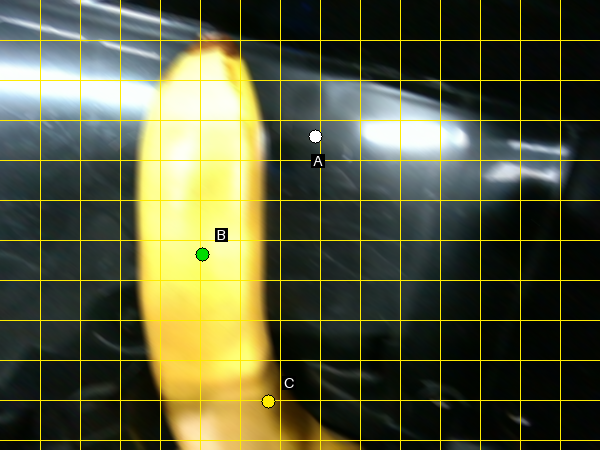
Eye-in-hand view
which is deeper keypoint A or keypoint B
Of the two, keypoint A and keypoint B, the farther is keypoint A.
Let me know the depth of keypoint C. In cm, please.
Along the camera's viewing axis, keypoint C is 10.8cm out.
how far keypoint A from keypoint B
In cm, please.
Measured point to point, keypoint A and keypoint B are 6.0cm apart.
